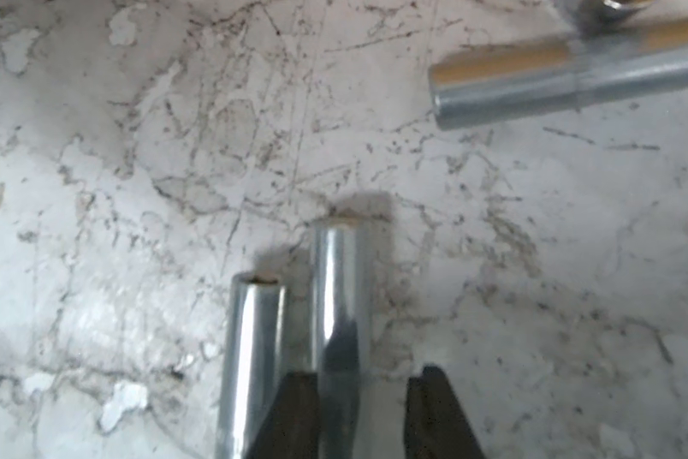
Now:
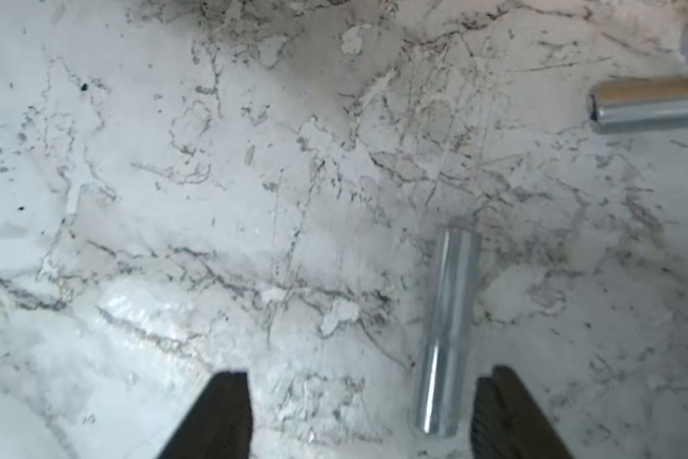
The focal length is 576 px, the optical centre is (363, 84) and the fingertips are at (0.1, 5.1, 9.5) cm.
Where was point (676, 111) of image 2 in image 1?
[539, 88]
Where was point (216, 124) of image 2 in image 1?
out of view
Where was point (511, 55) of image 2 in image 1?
[330, 28]
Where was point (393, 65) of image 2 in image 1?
[177, 57]
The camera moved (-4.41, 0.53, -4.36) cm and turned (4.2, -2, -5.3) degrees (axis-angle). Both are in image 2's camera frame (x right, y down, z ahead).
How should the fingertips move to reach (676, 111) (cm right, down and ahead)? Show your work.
Same point in image 1: (539, 88)
Lens distortion: small
Corrected for the turn = (539, 88) rotated by (-4.2, 2, 5.3) degrees = (559, 148)
Disparity in x = 559 − 676 = -117 px
Pixels from centre = 559 − 363 = 196 px
Depth = (focal length × move right − pixels from centre × move ahead) / disparity = (576 × (-4.41) − 196 × (-4.36)) / (-117) = (-2540.16 − (-854.56)) / (-117) = -1685.6 / (-117) = 14.4 cm
Right of the camera = (x − centre x) × depth / focal length = (676 − 363) × 14.4 / 576 = 7.8 cm
Down from the camera = (y − centre y) × depth / focal length = (111 − 84) × 14.4 / 576 = 0.7 cm
Offset = (right, down, depth) − fingertips = (7.8, 0.7, 14.4) − (0.1, 5.1, 9.5) = (7.7, -4.4, 4.9) cm
Between the fingers? no
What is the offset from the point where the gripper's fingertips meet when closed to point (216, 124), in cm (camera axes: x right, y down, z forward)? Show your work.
Same point in image 1: out of view, so can't triangulate
Estimated depth ≈ 17.5 cm
Right of the camera = (x − centre x) × depth / focal length = (216 − 363) × 17.5 / 576 = -4.5 cm
Down from the camera = (y − centre y) × depth / focal length = (124 − 84) × 17.5 / 576 = 1.2 cm
Offset = (right, down, depth) − fingertips = (-4.5, 1.2, 17.5) − (0.1, 5.1, 9.5) = (-4.6, -3.9, 8.0) cm
Between the fingers? no
